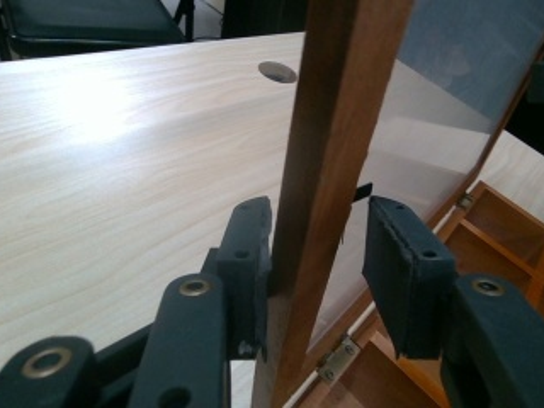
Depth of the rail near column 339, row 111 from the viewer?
Depth: 6.0 centimeters.

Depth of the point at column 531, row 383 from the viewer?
Depth: 4.6 centimeters.

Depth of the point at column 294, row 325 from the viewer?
Depth: 9.0 centimeters.

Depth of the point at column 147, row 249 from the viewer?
Depth: 23.4 centimeters.

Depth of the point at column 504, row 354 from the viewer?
Depth: 5.1 centimeters.

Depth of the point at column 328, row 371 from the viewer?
Depth: 16.3 centimeters.

